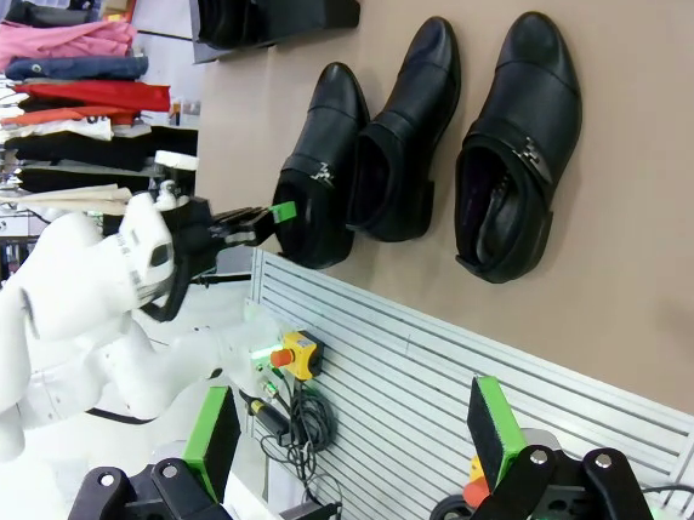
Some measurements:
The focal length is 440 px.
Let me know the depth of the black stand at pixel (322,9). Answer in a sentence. The distance from the camera to the black stand at pixel (322,9) is 53.9cm.
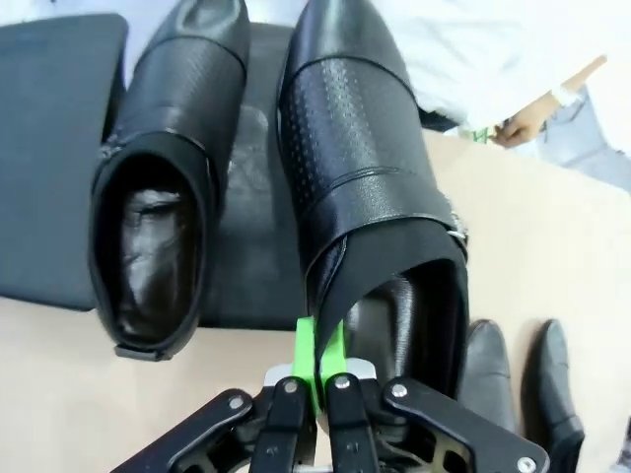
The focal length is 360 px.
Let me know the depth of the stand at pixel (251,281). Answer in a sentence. The distance from the camera to the stand at pixel (251,281) is 27.2cm.
